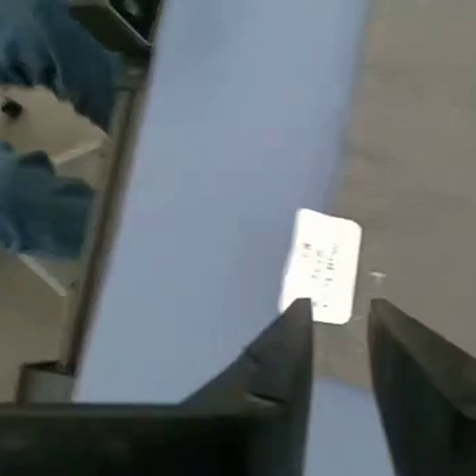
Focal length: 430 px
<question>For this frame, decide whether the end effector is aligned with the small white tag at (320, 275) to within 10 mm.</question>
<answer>no</answer>
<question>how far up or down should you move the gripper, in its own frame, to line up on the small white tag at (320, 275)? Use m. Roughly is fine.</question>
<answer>The gripper should go 0.03 m down.</answer>
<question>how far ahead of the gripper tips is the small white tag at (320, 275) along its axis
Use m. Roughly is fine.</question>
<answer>0.09 m more.</answer>
